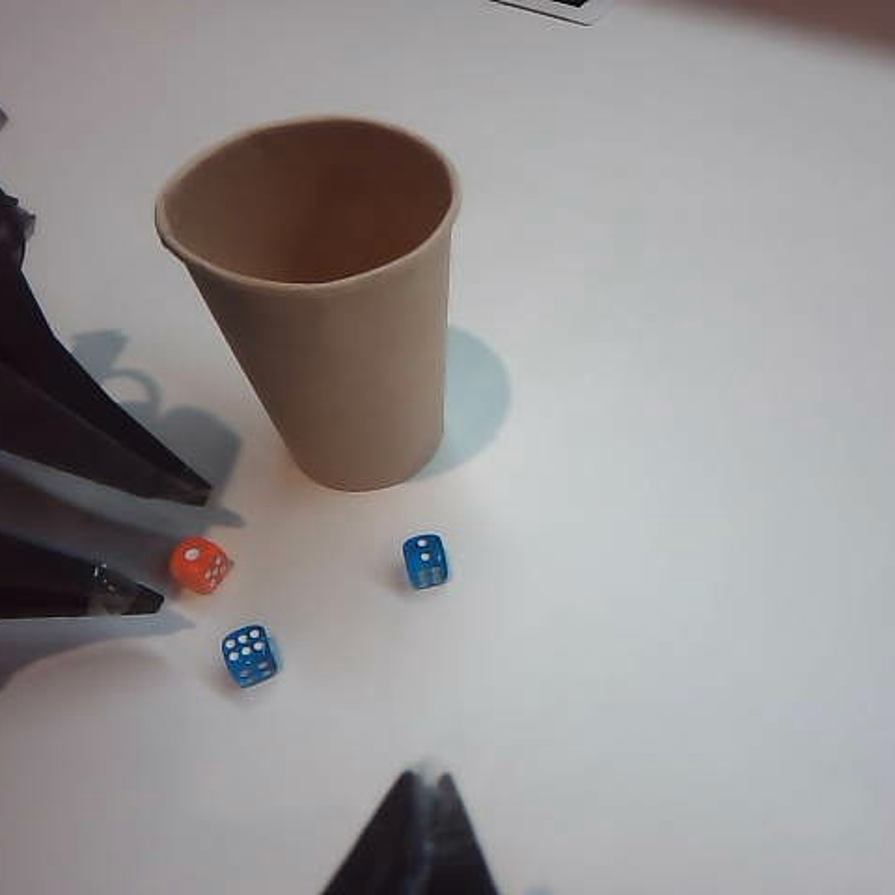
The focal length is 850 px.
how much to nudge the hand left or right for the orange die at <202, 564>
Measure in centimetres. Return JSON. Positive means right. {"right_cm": -8.2}
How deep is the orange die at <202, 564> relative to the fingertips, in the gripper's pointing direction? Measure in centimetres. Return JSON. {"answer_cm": 12.9}
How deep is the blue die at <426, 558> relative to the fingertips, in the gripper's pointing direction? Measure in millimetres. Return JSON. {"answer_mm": 128}
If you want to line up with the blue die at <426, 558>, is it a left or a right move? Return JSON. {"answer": "left"}
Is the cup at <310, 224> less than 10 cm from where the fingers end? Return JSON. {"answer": false}
